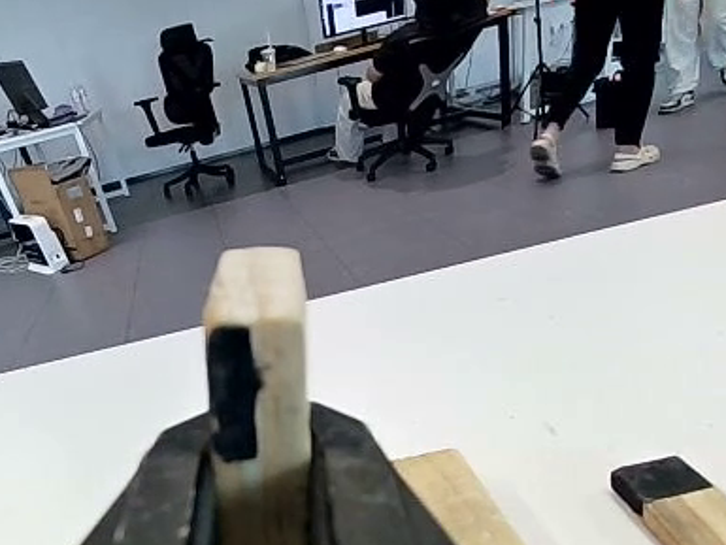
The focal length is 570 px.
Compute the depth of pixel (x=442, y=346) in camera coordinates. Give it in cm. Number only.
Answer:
39.8
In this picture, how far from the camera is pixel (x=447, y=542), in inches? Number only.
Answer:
2.5
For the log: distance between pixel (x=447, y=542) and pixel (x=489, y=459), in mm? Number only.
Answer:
242
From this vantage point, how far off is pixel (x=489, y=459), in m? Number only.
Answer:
0.291
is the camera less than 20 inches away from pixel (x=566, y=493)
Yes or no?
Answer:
yes
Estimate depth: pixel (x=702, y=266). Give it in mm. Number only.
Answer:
439
